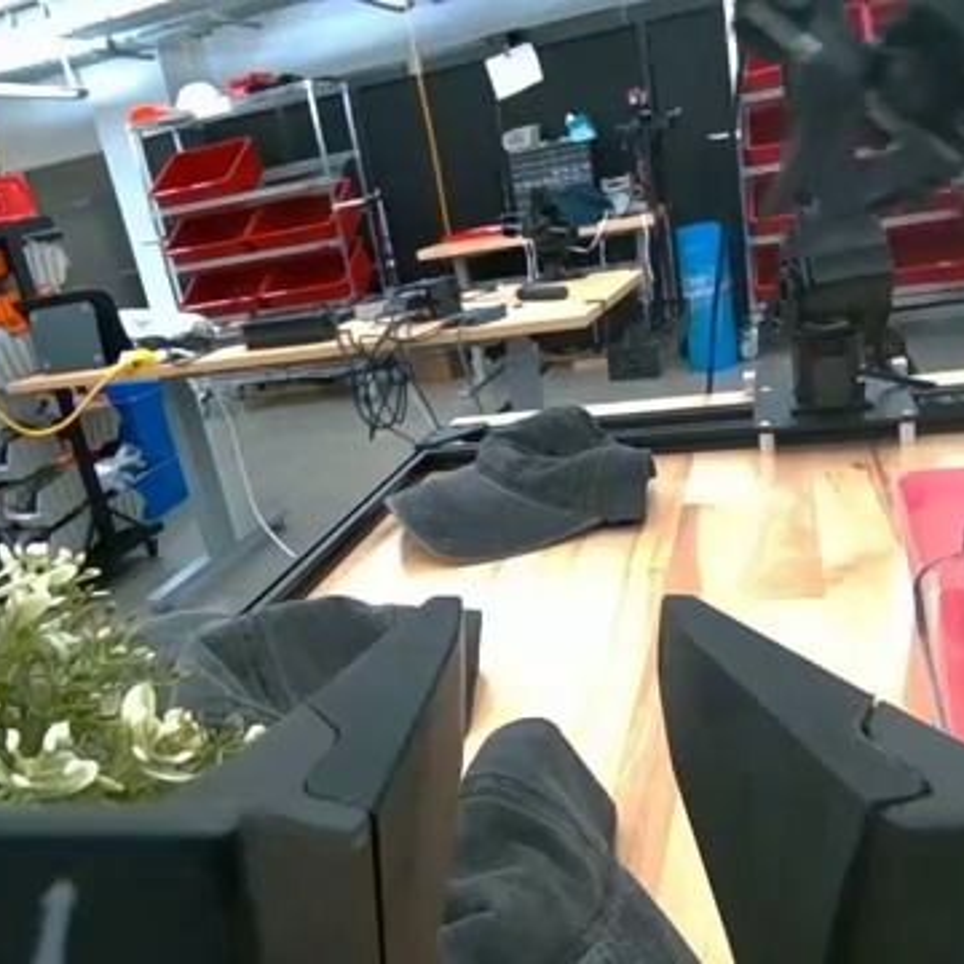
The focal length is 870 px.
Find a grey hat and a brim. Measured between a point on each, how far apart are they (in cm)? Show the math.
Grey hat: at (552, 483), depth ≈ 66.5 cm
Brim: at (475, 523), depth ≈ 63.7 cm
Offset across the image ≈ 6.6 cm
Depth offset = 66.5 - 63.7 = 2.8 cm
Distance = sqrt(offset across the image^2 + depth offset^2) = sqrt(6.6^2 + 2.8^2) = 7.2 cm
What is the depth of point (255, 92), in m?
4.30
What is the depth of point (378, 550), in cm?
68.0
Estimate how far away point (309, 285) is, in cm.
432.5
